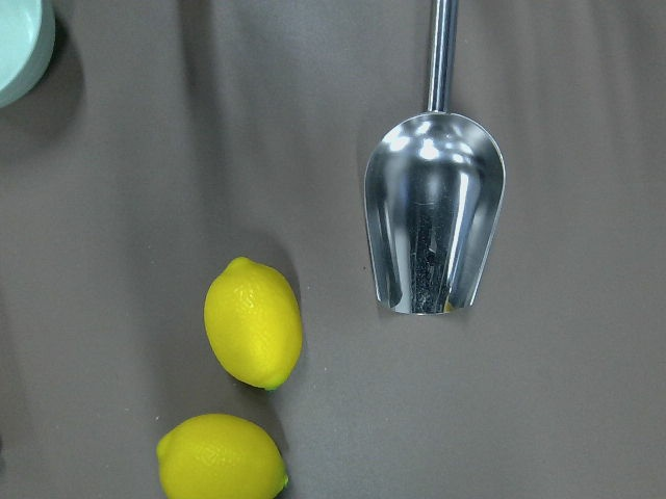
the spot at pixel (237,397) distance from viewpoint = 14.7 inches.
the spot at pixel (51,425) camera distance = 14.7 inches.
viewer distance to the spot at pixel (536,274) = 14.7 inches.
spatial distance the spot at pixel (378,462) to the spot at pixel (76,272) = 10.9 inches.
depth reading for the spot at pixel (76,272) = 14.6 inches.
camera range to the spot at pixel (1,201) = 14.5 inches.
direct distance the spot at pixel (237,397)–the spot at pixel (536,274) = 9.9 inches.
